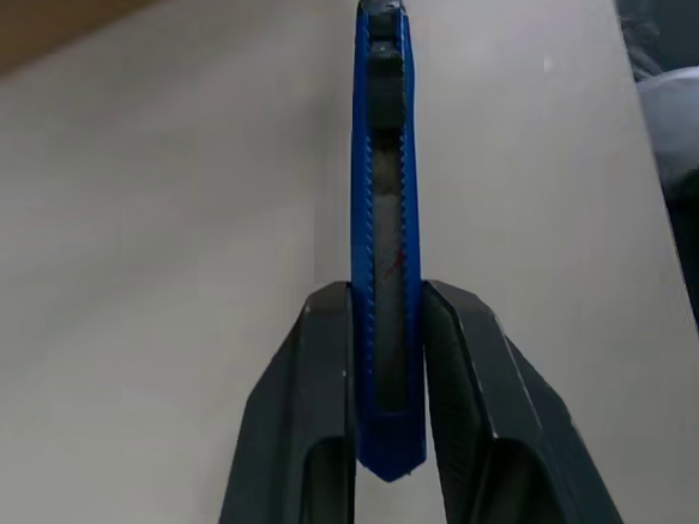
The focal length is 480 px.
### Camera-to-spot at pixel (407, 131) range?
Around 10.8 cm.

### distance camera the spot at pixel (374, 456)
Around 8.4 cm.

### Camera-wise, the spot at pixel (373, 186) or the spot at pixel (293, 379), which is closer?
The spot at pixel (293, 379).

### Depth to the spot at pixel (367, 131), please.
Around 10.7 cm.

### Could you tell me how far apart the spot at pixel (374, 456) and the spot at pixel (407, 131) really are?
Around 6.9 cm.

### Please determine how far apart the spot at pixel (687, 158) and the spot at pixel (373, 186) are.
Around 30.4 cm.

